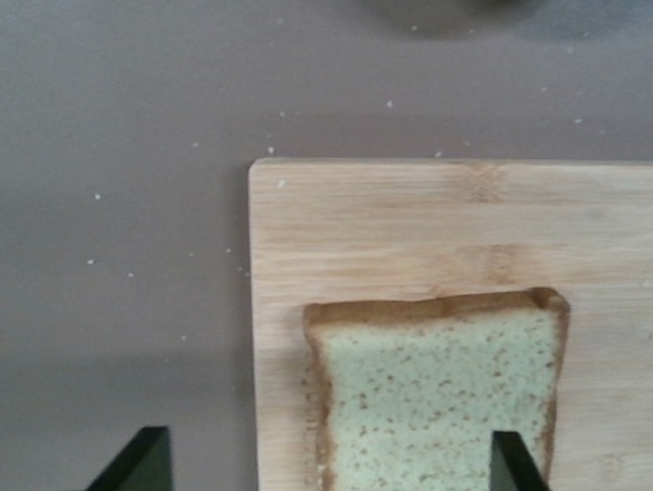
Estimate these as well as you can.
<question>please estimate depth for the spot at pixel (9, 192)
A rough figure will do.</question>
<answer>The depth is 25 cm.</answer>
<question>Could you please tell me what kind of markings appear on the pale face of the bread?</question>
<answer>Small brown specks</answer>
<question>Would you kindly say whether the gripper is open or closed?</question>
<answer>Open</answer>
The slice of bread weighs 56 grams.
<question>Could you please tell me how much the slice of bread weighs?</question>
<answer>56 grams</answer>
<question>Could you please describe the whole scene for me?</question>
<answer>A slice of bread with a brown crust rests on a light wooden board, which sits on a grey surface scattered with small pale crumbs. Two dark gripper fingertips reach in from the bottom edge, and there is a dark, blurry shape at the top of the view.</answer>
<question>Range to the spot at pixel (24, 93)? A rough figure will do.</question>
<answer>It's about 24 cm away.</answer>
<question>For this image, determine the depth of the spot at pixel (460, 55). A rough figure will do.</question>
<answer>The depth is 24 cm.</answer>
